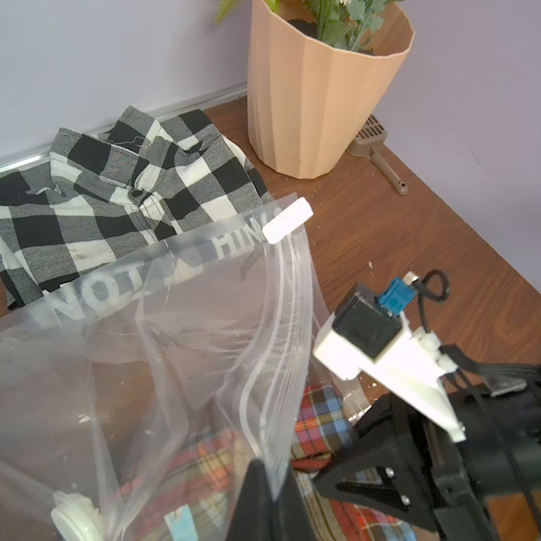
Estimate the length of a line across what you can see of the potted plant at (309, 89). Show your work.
Actual size ≈ 17.2 cm
Endpoints: (248, 89), (385, 89)
Size in the image = 385 − 248 = 137 px
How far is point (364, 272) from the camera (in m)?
0.430
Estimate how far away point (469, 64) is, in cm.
44.5
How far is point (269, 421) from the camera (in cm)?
9.9
